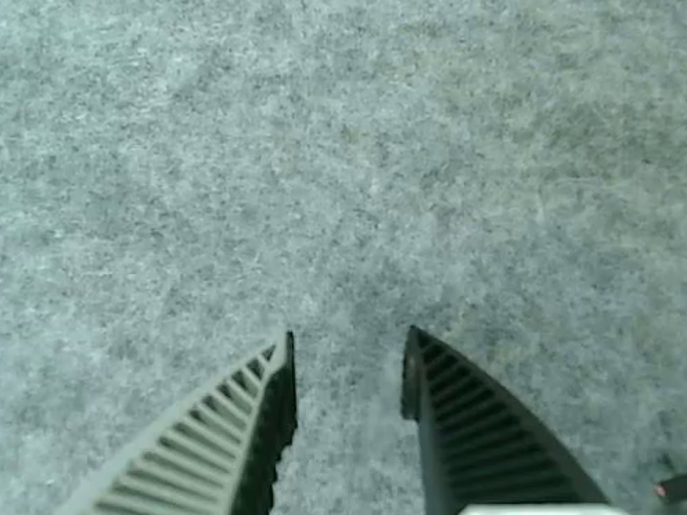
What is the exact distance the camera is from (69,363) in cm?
16.6

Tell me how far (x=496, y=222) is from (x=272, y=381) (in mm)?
84

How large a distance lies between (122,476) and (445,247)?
0.337ft

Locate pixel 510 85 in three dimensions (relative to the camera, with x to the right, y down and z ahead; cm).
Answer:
(4.7, -4.8, 17.2)

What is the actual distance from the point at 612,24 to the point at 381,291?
3.98 inches

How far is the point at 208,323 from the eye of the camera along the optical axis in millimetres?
166

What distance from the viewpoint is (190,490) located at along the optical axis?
0.085 m

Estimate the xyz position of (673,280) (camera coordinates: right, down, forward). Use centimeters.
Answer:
(8.7, 0.6, 16.4)

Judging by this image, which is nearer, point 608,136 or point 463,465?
point 463,465

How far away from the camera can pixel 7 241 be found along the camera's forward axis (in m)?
0.170

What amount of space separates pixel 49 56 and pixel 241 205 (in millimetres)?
69

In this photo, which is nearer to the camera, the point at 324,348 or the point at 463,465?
the point at 463,465

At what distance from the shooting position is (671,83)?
172 mm

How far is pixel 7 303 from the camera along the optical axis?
0.168 metres

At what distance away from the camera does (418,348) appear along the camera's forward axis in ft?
0.409

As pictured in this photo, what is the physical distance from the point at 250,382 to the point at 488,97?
0.107 m

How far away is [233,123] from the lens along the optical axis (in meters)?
0.172

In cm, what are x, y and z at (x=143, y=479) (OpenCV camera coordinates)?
(-2.8, 3.1, 8.8)

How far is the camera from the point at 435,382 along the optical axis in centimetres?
11.3

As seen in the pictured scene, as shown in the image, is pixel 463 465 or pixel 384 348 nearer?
pixel 463 465
